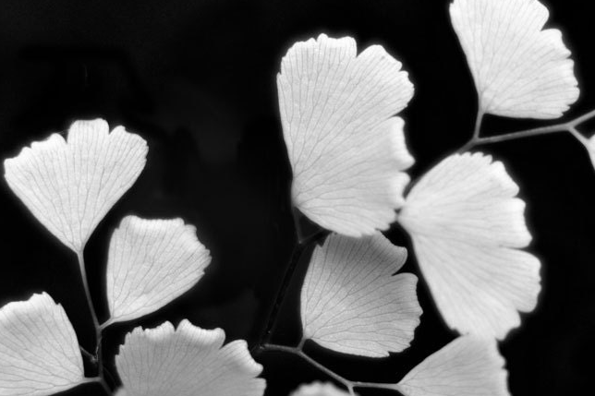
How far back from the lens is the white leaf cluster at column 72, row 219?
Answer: 9.4 cm
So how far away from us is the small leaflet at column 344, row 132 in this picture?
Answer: 8.9 cm
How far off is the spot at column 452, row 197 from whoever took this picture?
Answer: 8.8 cm
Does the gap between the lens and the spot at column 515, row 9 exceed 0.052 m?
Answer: Yes
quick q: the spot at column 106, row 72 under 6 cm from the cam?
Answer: No
